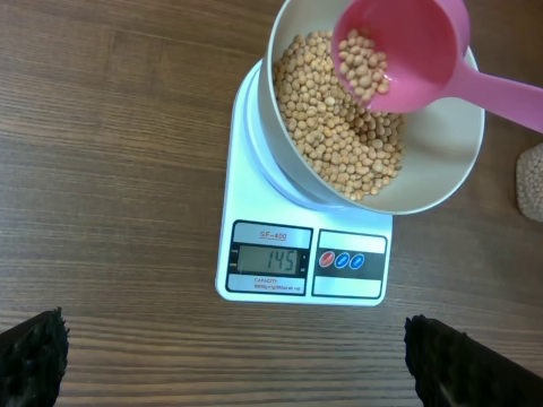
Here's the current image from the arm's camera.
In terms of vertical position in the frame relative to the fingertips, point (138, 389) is further down.
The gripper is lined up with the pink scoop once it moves 10 cm right and 7 cm up.
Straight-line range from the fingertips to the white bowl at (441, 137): 26 cm.
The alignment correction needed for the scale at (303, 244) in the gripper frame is 5 cm right and 9 cm down.
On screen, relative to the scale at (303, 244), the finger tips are lower.
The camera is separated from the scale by 30 cm.
